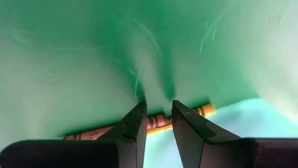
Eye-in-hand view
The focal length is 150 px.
Estimate how far from the lens the thin orange paper-wrapped crayon at pixel x=158, y=123 is. 12cm.
